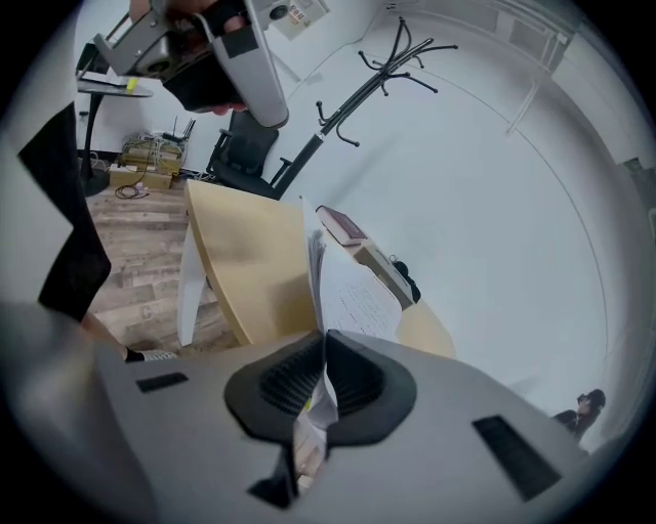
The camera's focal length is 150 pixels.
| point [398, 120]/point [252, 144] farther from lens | Point [252, 144]. |
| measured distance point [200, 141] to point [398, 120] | 1785 mm. |
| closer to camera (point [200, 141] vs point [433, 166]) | Point [433, 166]. |
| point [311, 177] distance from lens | 1234 mm. |
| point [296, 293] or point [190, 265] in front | Point [296, 293]. |
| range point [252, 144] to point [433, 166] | 1521 mm. |
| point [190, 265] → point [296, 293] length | 265 mm. |
